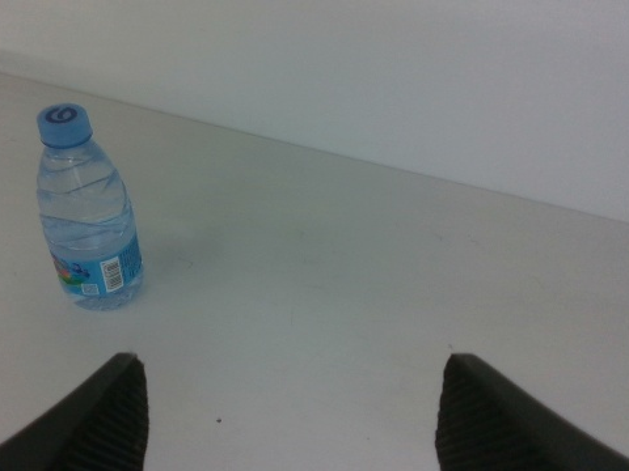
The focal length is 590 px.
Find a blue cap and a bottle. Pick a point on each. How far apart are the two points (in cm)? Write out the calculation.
Blue cap: at (63, 118), depth ≈ 37.7 cm
Bottle: at (87, 216), depth ≈ 41.4 cm
Gap in the image plane ≈ 6.1 cm
Depth gap = 41.4 − 37.7 = 3.7 cm
Straight-line distance = √(gap in the image plane² + depth gap²) = √(6.1² + 3.7²) = 7.1 cm
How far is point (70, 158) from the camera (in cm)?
38.8
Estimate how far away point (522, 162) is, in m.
0.58
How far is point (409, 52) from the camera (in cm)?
55.2
